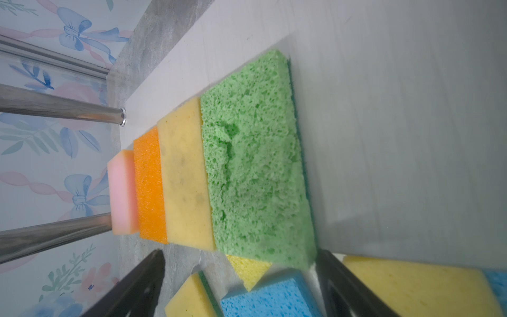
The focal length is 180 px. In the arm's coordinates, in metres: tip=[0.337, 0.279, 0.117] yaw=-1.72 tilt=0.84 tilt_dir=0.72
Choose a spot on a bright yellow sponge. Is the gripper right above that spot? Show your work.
Bright yellow sponge: pixel (250, 270)
Where the gripper would land: (265, 246)
Error right in the image ≈ -0.063 m
Error up in the image ≈ -0.062 m
Image right, in the arm's axes = (cos(yaw), sin(yaw)) = (cos(-1.72), sin(-1.72)) = (-0.149, -0.989)
Image up, in the arm's axes = (-sin(yaw), cos(yaw)) = (0.989, -0.149)
Move = error right × image right + error up × image up = -0.063 × (-0.149, -0.989) + (-0.062) × (0.989, -0.149) = (-0.052, 0.072) m
Target = tip + move = (0.337, 0.279) + (-0.052, 0.072) = (0.285, 0.351) m
Length of the move = √((-0.052)² + 0.072²) = 0.089 m
Lined up (within 0.02 m)? 0.089 ≥ 0.02, so no
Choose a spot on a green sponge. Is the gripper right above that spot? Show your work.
Green sponge: pixel (263, 227)
Where the gripper would land: (265, 246)
Error right in the image ≈ -0.002 m
Error up in the image ≈ 0.011 m
Image right, in the arm's axes = (cos(yaw), sin(yaw)) = (cos(-1.72), sin(-1.72)) = (-0.149, -0.989)
Image up, in the arm's axes = (-sin(yaw), cos(yaw)) = (0.989, -0.149)
Move = error right × image right + error up × image up = -0.002 × (-0.149, -0.989) + 0.011 × (0.989, -0.149) = (0.011, 0.000) m
Target = tip + move = (0.337, 0.279) + (0.011, 0.000) = (0.348, 0.279) m
Length of the move = √(0.011² + 0.000²) = 0.011 m
Lined up (within 0.02 m)? 0.011 < 0.02, so yes
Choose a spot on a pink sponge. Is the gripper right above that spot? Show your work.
Pink sponge: pixel (122, 196)
Where the gripper would land: (265, 246)
Error right in the image ≈ -0.212 m
Error up in the image ≈ 0.010 m
Image right, in the arm's axes = (cos(yaw), sin(yaw)) = (cos(-1.72), sin(-1.72)) = (-0.149, -0.989)
Image up, in the arm's axes = (-sin(yaw), cos(yaw)) = (0.989, -0.149)
Move = error right × image right + error up × image up = -0.212 × (-0.149, -0.989) + 0.010 × (0.989, -0.149) = (0.041, 0.208) m
Target = tip + move = (0.337, 0.279) + (0.041, 0.208) = (0.378, 0.487) m
Length of the move = √(0.041² + 0.208²) = 0.212 m
Lined up (within 0.02 m)? 0.212 ≥ 0.02, so no
